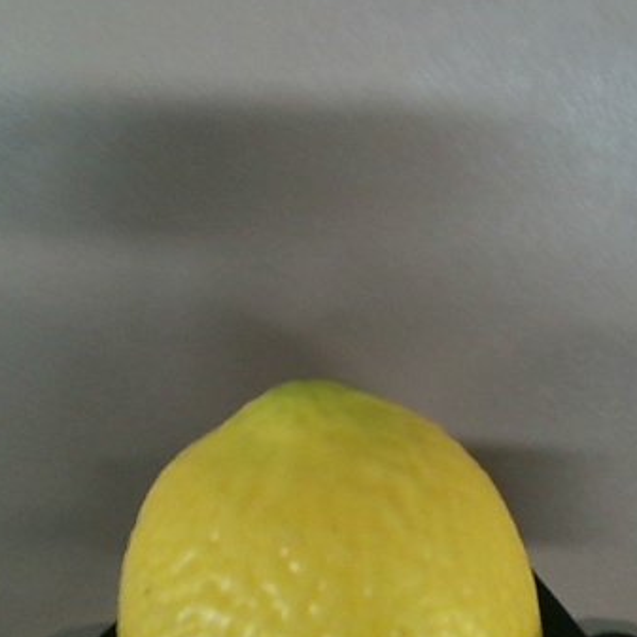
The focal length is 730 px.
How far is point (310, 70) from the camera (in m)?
0.168
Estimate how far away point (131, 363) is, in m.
0.184
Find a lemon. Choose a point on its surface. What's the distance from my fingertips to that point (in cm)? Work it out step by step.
Where the fingertips would meet: at (359, 566), depth ≈ 16.4 cm
Lemon: at (329, 594), depth ≈ 9.6 cm
Forward = object depth - fingertip depth = 9.6 - 16.4 = -6.8 cm
Right of the fingertips ≈ 0.1 cm
Down from the fingertips ≈ -2.1 cm
Straight-line distance = √(forward² + right² + down²) = √((-6.8)² + 0.1² + (-2.1)²) = 7.1 cm
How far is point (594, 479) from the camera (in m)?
0.187
